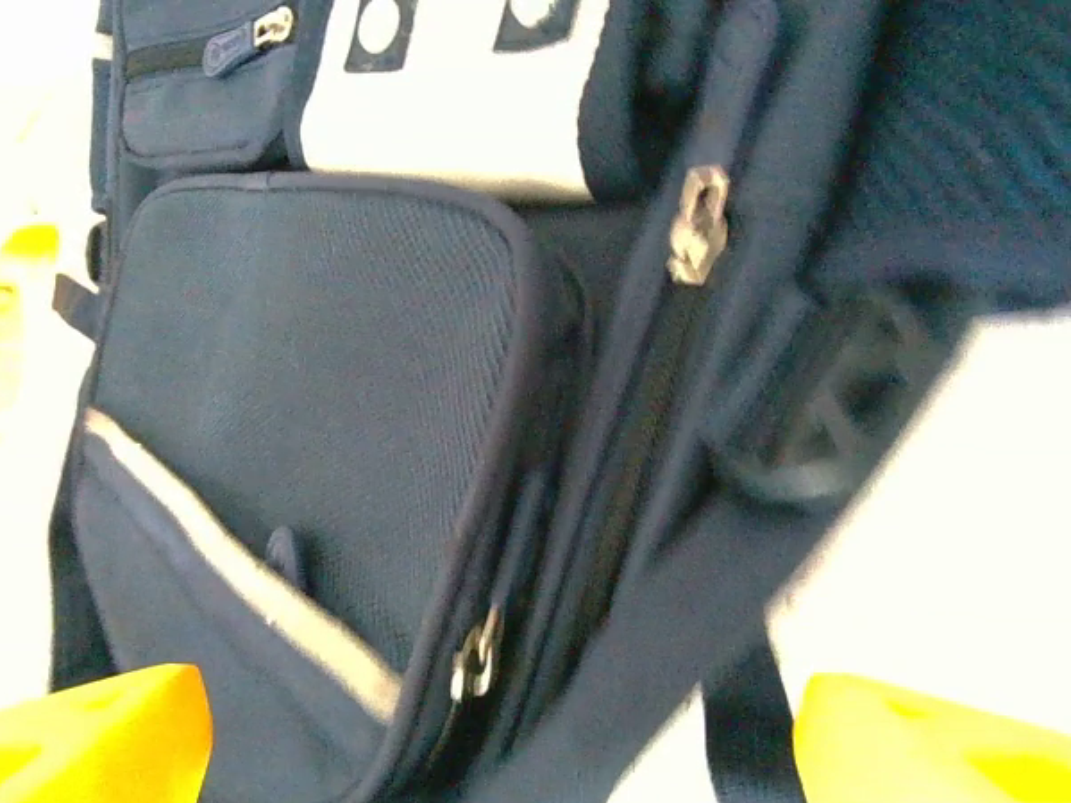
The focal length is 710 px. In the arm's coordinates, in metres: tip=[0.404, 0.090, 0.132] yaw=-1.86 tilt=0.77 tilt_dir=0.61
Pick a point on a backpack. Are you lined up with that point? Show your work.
Backpack: pixel (512, 322)
Spot straight below the gripper: (662, 630)
Error right in the image ≈ -0.032 m
Error up in the image ≈ 0.061 m
Image right, in the arm's axes = (cos(yaw), sin(yaw)) = (cos(-1.86), sin(-1.86)) = (-0.285, -0.958)
Image up, in the arm's axes = (-sin(yaw), cos(yaw)) = (0.958, -0.285)
Move = error right × image right + error up × image up = -0.032 × (-0.285, -0.958) + 0.061 × (0.958, -0.285) = (0.068, 0.013) m
Goal = tip + move = (0.404, 0.090) + (0.068, 0.013) = (0.472, 0.103) m
Distance to move = √(0.068² + 0.013²) = 0.069 m
Lined up (within 0.02 m)? 0.069 ≥ 0.02, so no
